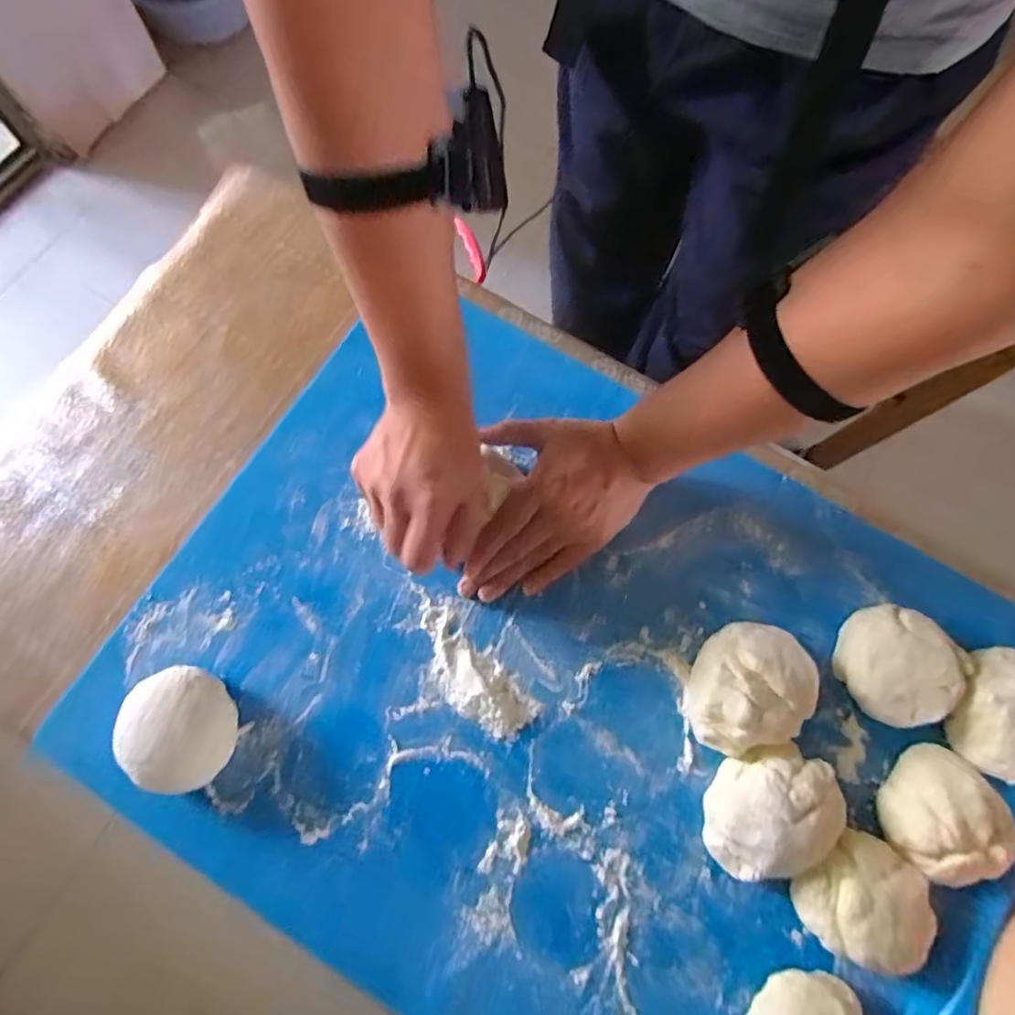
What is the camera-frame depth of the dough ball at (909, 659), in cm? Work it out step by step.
Opposite edges: (832, 665), (970, 665)
Real size across the line of sight ~ 10.5 cm
Apparent size = 970 - 832 = 138 px
Focal length ~ 570 px
Depth = focal length * real size / apparent size = 570 * 10.5 / 138 = 43.4 cm
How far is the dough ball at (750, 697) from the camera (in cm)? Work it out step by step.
Opposite edges: (683, 691), (819, 691)
Real size across the line of sight ~ 10.2 cm
Apparent size = 819 - 683 = 136 px
Depth = focal length * real size / apparent size = 570 * 10.2 / 136 = 42.8 cm
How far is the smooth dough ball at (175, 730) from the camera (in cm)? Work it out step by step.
Opposite edges: (176, 664), (175, 795)
Real size across the line of sight ~ 9.3 cm
Apparent size = sqrt((176 - 175)**2 + (795 - 664)**2) = 131 px
Depth = focal length * real size / apparent size = 570 * 9.3 / 131 = 40.5 cm
